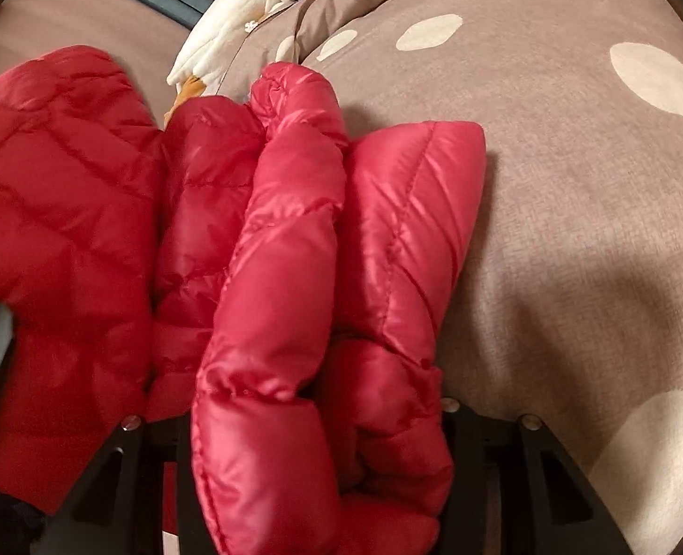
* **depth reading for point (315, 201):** 3 inches.
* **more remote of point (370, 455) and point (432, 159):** Point (432, 159).
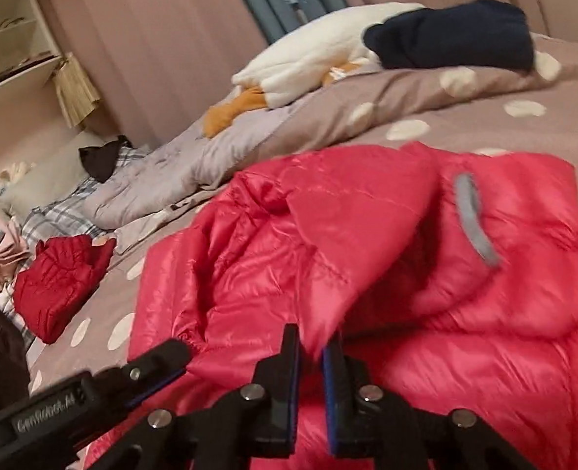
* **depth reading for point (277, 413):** 3 inches.
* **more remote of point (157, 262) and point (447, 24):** Point (447, 24).
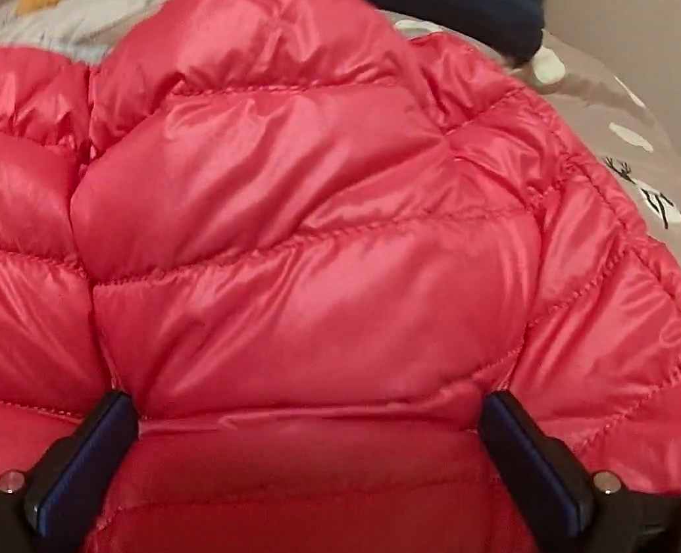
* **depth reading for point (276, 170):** 4 inches.
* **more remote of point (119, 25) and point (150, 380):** Point (119, 25).
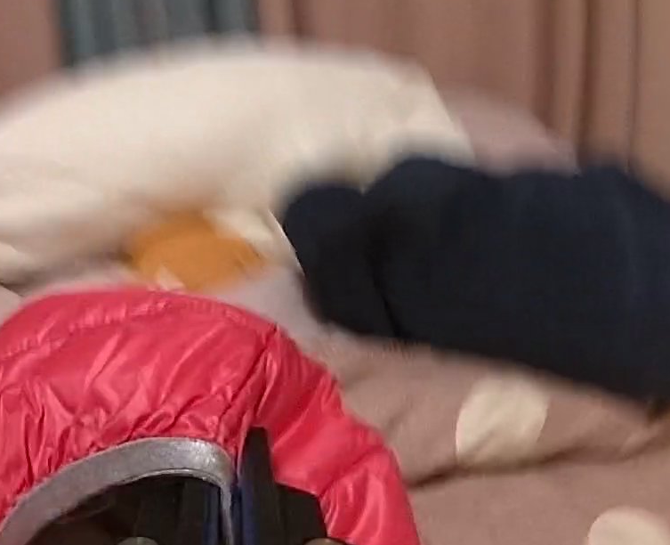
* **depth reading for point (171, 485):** 4 inches.
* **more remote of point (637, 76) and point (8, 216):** Point (637, 76).
